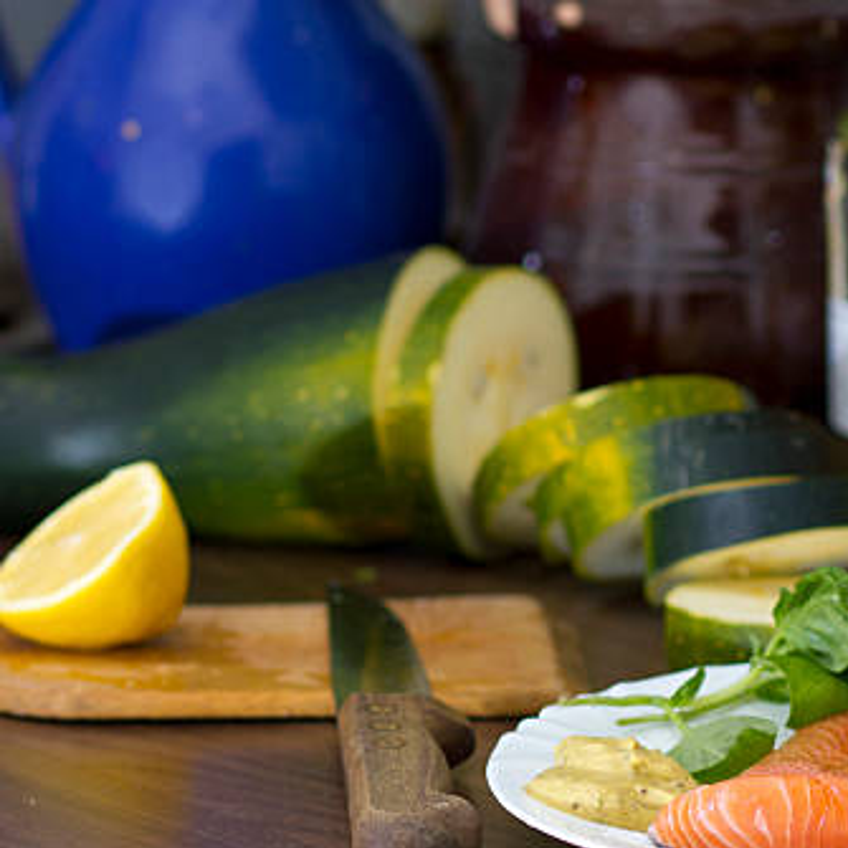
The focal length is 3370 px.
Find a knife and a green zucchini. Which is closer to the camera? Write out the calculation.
Knife: pixel (396, 753), depth ≈ 93.3 cm
Green zucchini: pixel (674, 474), depth ≈ 113.4 cm
Compare the depths: 93.3 < 113.4
Answer: knife
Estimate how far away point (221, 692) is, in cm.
104.6
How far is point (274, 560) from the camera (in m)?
1.232
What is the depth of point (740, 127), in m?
1.293
